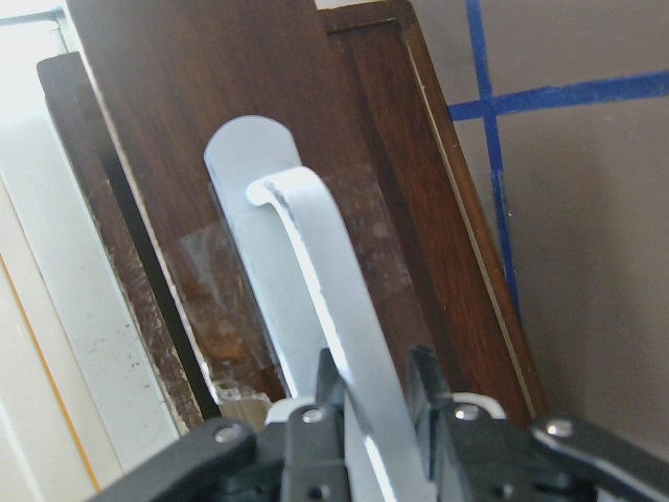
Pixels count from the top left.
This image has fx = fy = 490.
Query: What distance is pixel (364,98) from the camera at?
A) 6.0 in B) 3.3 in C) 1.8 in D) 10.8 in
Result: D
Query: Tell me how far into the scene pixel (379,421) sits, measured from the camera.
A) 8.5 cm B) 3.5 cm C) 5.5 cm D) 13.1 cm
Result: D
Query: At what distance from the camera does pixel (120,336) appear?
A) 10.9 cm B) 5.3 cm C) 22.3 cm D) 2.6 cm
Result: C
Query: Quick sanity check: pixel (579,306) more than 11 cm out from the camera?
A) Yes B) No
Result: A
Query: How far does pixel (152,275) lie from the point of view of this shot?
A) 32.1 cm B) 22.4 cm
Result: B
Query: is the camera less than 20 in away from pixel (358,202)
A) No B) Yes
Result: B
